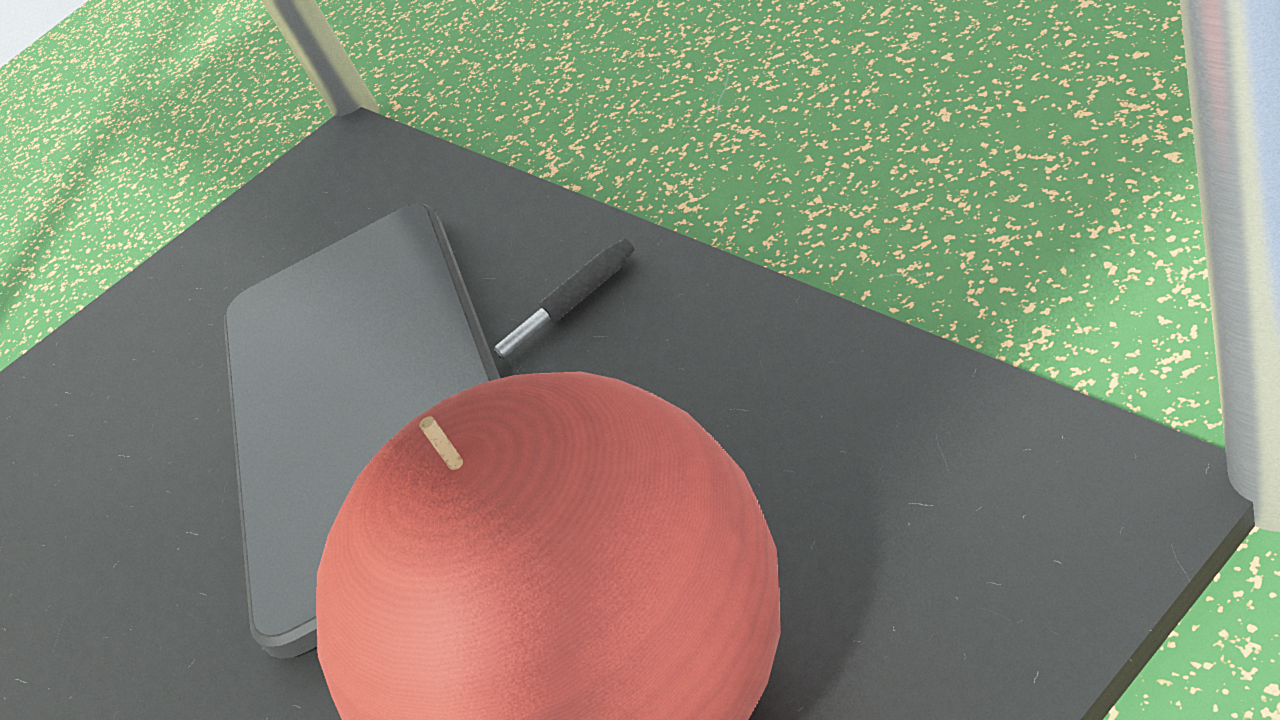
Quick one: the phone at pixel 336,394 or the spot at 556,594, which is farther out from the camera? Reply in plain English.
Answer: The phone at pixel 336,394 is the more distant one.
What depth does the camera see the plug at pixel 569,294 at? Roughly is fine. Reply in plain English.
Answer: Somewhere near 35cm.
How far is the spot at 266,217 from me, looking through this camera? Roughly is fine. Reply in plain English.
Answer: Estimated at 46cm.
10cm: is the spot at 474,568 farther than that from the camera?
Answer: Yes
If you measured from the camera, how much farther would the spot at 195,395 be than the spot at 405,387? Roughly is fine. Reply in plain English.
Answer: 5cm farther.
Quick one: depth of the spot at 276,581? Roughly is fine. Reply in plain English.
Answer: Looks like 30cm.
